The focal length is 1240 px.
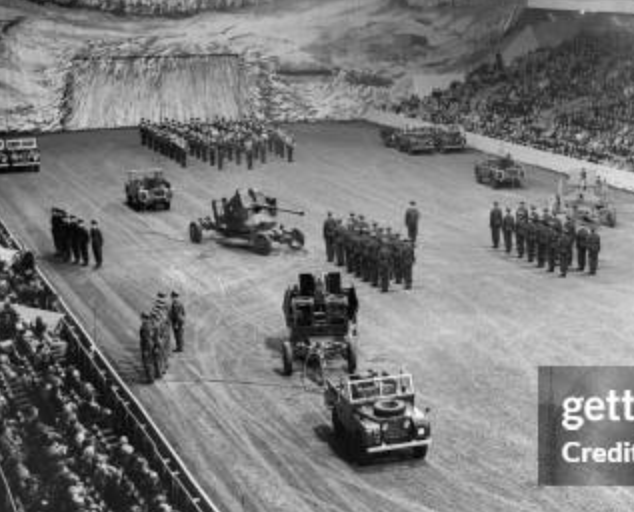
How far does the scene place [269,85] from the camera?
53.3 meters

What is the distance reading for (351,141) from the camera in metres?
47.2

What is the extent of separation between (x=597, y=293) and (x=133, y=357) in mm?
9155

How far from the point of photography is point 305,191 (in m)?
35.8

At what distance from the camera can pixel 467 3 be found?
55.2 metres

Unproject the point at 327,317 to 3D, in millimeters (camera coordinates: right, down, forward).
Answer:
(162, 962, 19654)

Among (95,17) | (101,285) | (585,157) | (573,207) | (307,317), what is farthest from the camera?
(95,17)

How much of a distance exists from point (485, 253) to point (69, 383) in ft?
44.8

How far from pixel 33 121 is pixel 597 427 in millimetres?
37125

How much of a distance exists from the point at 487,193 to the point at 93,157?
47.6 ft

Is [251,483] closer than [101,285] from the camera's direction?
Yes

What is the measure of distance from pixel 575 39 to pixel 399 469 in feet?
134

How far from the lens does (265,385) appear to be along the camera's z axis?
61.8 feet

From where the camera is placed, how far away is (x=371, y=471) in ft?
50.8

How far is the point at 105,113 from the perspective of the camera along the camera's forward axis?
51176mm

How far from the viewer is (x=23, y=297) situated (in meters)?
20.7

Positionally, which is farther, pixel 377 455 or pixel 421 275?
pixel 421 275

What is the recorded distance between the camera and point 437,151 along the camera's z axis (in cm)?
4341

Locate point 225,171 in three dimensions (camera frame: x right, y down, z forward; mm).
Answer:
(-2851, -2654, 39203)

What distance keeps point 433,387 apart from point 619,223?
46.0ft

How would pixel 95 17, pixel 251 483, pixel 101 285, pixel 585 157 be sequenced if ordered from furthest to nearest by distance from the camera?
pixel 95 17 → pixel 585 157 → pixel 101 285 → pixel 251 483

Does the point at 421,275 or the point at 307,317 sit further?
the point at 421,275

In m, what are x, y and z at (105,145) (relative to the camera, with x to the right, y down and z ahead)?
(-7.68, -4.04, 46.14)
